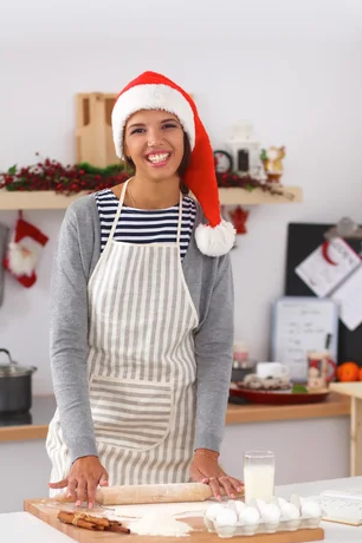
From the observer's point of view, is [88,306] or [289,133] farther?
[289,133]

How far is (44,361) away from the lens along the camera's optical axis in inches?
157

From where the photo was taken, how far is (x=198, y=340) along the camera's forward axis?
7.93 ft

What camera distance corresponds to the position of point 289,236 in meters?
4.31

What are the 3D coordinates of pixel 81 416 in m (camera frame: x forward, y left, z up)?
(2.21, 0.20, -0.29)

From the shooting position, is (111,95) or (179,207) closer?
(179,207)

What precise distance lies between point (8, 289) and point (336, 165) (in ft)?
4.67

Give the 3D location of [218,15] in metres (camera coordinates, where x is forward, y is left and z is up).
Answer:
(4.19, -0.14, 0.98)

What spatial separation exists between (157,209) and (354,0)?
2.30 m

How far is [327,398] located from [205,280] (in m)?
1.71

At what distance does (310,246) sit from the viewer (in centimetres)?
431

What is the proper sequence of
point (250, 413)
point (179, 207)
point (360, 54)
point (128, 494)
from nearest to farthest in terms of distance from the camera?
point (128, 494) → point (179, 207) → point (250, 413) → point (360, 54)

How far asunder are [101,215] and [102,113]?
1.57 metres

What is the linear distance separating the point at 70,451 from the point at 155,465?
0.26 m

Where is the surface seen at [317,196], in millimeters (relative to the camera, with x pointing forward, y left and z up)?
(4383, -550, 303)

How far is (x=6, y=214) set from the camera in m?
3.94

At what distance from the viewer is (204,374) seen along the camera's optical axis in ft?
7.85

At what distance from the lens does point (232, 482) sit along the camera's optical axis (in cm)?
214

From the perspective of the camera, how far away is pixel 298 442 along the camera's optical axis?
3817 mm

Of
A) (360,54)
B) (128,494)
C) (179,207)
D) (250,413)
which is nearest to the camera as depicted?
(128,494)

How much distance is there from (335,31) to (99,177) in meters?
1.25

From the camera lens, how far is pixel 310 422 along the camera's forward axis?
3.83 metres

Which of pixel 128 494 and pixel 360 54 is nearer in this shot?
pixel 128 494
